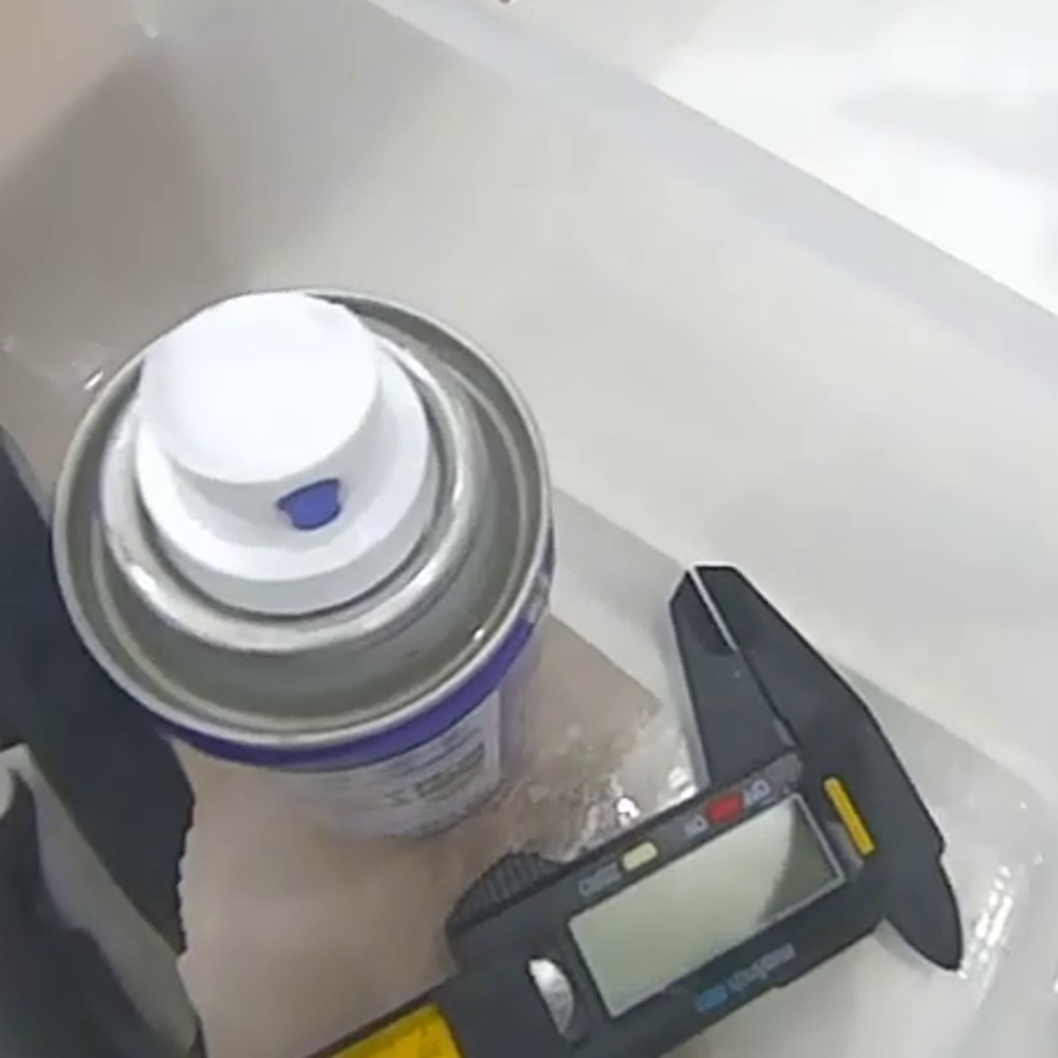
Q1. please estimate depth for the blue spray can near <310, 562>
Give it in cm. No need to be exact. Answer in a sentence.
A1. In this image, the depth of the blue spray can near <310, 562> is roughly 9 cm.

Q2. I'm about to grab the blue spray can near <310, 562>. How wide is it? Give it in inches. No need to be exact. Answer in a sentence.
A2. The physical width of the blue spray can near <310, 562> comes out to 2 in.

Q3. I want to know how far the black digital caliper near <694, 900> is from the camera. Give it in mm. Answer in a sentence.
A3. The depth of the black digital caliper near <694, 900> is 164 mm.

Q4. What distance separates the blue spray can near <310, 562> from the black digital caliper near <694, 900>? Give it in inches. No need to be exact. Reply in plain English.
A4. Straight-line distance, the blue spray can near <310, 562> to the black digital caliper near <694, 900>: 4 in.

